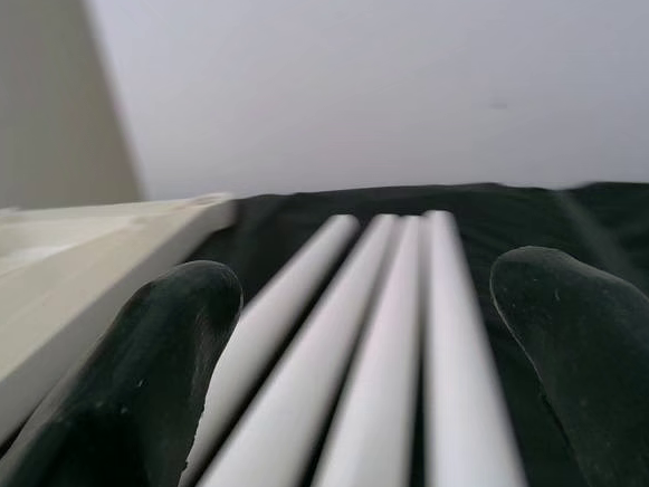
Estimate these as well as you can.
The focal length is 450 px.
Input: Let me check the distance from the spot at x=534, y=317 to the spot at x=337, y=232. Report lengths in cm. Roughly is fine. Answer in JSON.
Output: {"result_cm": 37}
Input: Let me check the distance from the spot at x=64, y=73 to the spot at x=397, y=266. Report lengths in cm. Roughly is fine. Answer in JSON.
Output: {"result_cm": 84}
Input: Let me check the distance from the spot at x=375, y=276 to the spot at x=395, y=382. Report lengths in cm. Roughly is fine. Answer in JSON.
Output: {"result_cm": 14}
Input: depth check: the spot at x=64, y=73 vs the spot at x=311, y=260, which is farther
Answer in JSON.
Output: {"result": "spot at x=64, y=73"}
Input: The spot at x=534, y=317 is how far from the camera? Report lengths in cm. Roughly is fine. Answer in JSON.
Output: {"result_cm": 8}
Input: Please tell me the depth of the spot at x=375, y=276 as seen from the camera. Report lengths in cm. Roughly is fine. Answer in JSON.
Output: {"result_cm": 34}
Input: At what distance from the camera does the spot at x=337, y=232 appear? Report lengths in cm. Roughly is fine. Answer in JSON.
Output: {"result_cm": 45}
